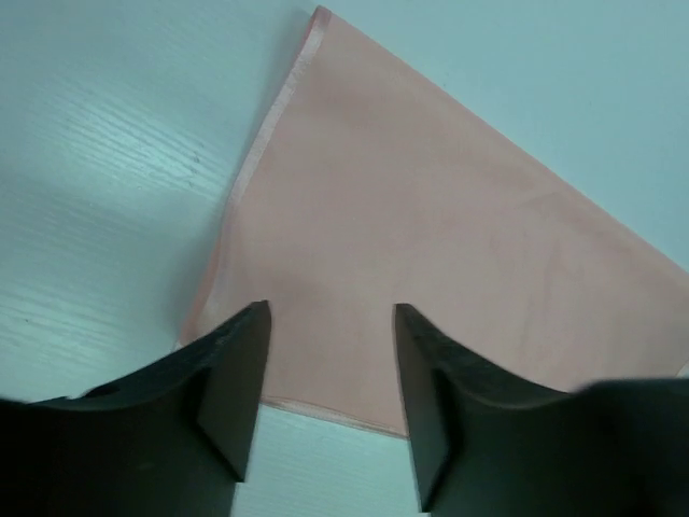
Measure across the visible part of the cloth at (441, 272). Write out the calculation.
Real span ≈ 24.4 cm
Edge pixels: (339, 419), (524, 153)
Apparent span = sqrt((524 - 339)^2 + (419 - 153)^2) = 324 px
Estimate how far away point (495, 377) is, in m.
0.08
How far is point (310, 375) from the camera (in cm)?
28.4
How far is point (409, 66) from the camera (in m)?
0.28
